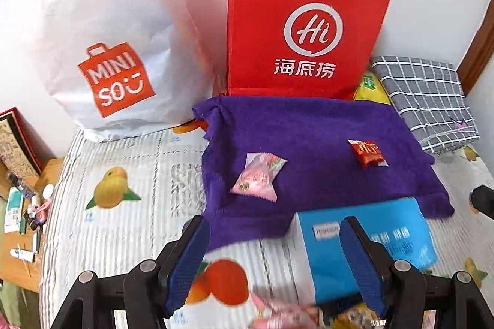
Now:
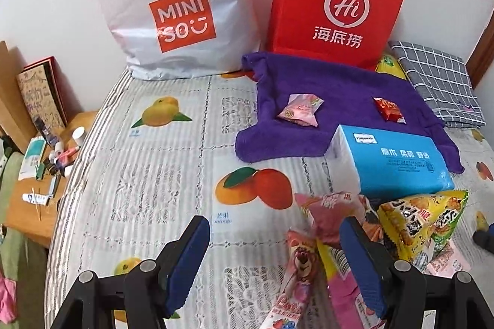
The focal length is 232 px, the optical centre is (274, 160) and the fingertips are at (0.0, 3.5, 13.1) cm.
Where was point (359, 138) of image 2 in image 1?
[319, 231]
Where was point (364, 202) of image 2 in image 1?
[316, 318]
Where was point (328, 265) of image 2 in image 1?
out of view
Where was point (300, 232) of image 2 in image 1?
out of view
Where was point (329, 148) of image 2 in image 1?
[289, 232]
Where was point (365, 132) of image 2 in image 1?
[327, 220]
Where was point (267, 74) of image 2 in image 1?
[217, 132]
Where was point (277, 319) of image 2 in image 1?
out of view
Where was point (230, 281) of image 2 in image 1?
out of view
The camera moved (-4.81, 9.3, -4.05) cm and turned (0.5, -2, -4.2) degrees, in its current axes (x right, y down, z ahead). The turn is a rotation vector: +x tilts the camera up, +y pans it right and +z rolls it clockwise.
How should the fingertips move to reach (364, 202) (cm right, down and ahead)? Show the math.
In image 1: (316, 318)
Lens distortion: too large to triangulate
Depth ≈ 18.6 cm
Right of the camera ≈ 7.7 cm
Down from the camera ≈ 3.7 cm
Offset = (right, down, depth) − fingertips = (7.7, 3.7, 18.6) − (0.0, 3.5, 13.1) = (7.7, 0.2, 5.5) cm
Between the fingers? no
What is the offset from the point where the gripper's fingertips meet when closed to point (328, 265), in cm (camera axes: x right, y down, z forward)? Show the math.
In image 1: out of view, so can't triangulate
Depth ≈ 16.6 cm
Right of the camera ≈ 4.2 cm
Down from the camera ≈ 8.3 cm
Offset = (right, down, depth) − fingertips = (4.2, 8.3, 16.6) − (0.0, 3.5, 13.1) = (4.2, 4.8, 3.5) cm
Between the fingers? no
